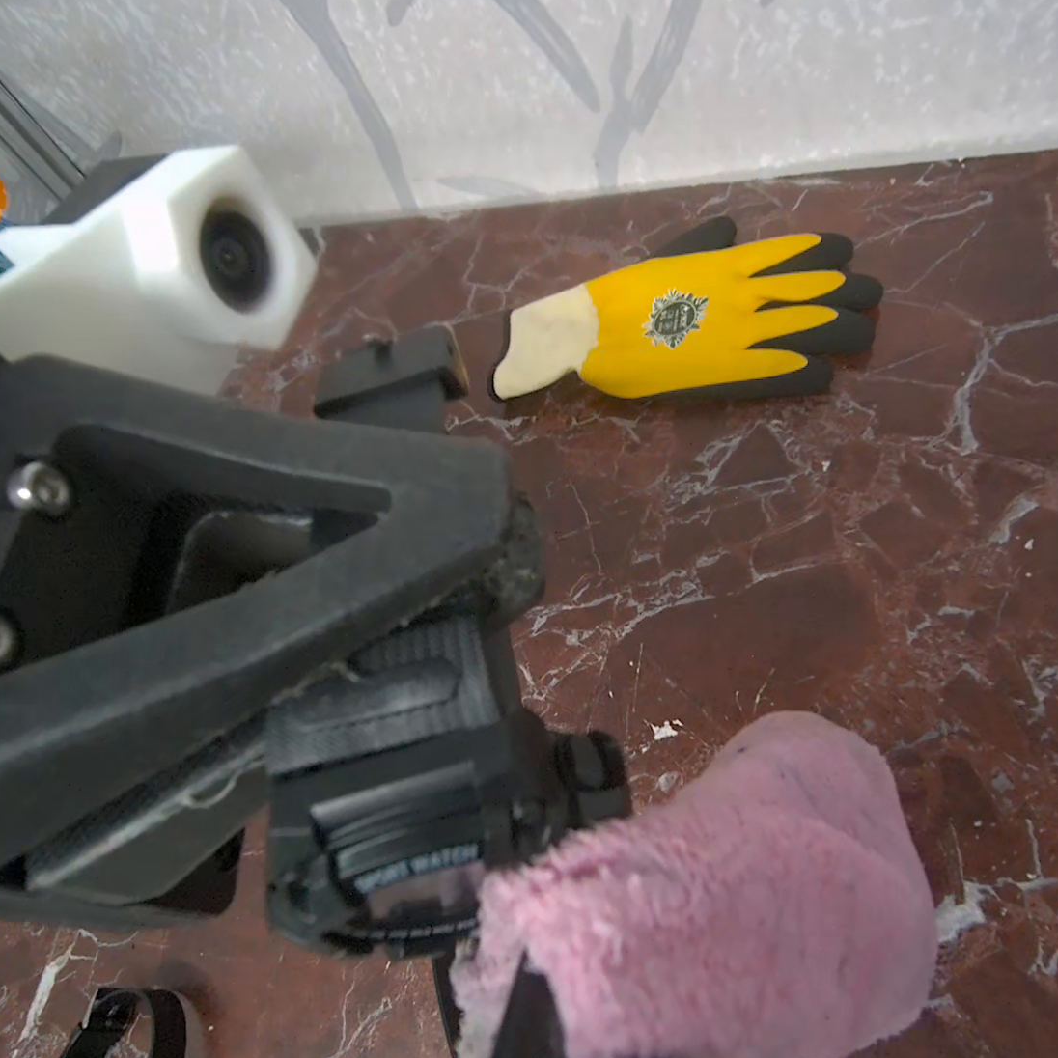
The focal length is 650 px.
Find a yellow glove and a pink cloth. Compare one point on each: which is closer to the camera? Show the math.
Yellow glove: pixel (718, 323), depth ≈ 40.0 cm
Pink cloth: pixel (666, 927), depth ≈ 7.5 cm
Comparison: 7.5 < 40.0
Closer to the camera: pink cloth
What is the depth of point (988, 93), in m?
0.439
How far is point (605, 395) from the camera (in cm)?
43.4
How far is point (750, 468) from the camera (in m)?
0.379
